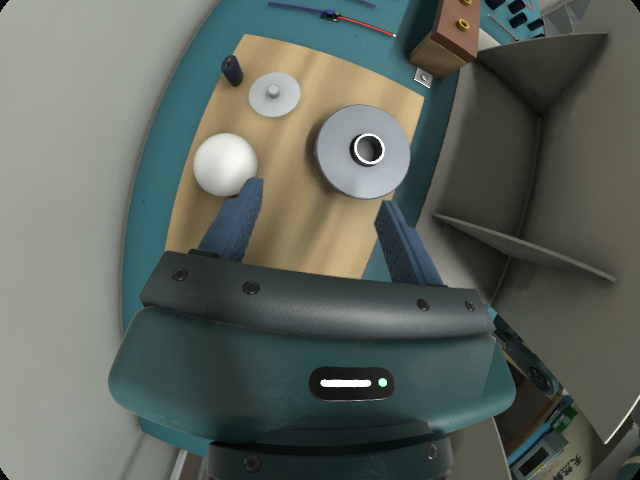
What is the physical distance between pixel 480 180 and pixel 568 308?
194 millimetres

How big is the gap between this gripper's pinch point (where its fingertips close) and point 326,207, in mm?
84

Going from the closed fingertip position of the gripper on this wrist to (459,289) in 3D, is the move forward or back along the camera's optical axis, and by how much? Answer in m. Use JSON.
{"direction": "back", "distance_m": 0.076}

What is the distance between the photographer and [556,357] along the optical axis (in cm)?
10.5

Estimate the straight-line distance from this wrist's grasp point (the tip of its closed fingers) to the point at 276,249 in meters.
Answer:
0.104

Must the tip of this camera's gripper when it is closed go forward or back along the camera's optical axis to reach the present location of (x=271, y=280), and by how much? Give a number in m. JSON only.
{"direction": "back", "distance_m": 0.088}

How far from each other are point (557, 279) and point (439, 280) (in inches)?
7.41

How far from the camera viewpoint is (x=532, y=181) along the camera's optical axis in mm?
262

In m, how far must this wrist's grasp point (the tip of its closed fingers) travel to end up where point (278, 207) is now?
0.090

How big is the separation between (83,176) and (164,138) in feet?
0.343

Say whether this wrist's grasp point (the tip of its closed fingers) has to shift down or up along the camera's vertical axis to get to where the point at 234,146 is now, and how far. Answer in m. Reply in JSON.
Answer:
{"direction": "up", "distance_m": 0.054}

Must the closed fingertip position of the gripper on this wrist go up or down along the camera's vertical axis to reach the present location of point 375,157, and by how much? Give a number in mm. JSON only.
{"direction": "up", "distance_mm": 52}

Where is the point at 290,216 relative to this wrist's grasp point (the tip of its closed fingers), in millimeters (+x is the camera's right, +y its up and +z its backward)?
(-31, -1, -82)

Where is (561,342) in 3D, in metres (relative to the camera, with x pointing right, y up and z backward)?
(0.197, -0.084, -0.107)

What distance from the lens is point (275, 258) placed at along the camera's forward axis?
0.240 metres

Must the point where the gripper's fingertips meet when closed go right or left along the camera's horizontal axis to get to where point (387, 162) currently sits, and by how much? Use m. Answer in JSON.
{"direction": "right", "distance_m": 0.060}

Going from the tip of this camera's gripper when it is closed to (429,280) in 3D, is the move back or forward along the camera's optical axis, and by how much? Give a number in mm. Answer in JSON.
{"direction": "back", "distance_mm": 57}

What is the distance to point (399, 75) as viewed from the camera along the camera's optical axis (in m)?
0.222

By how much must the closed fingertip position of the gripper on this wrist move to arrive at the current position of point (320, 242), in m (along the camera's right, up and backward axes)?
(-0.001, -0.027, -0.090)

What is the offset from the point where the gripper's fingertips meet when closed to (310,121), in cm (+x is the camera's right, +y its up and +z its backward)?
(-1.1, 9.3, -6.5)
